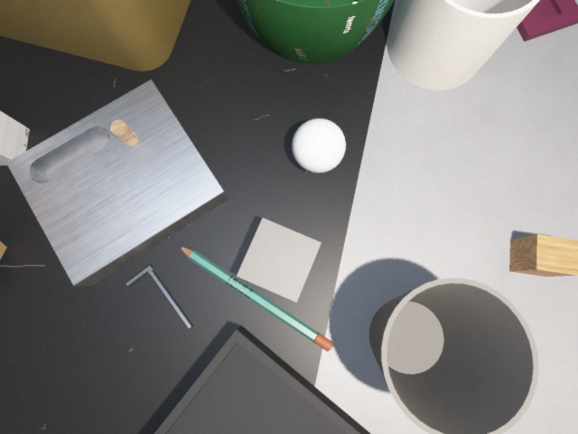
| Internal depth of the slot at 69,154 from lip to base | 24 mm |
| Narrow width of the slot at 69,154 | 21 mm |
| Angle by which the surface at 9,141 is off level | 90° |
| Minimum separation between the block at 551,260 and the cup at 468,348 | 64 mm |
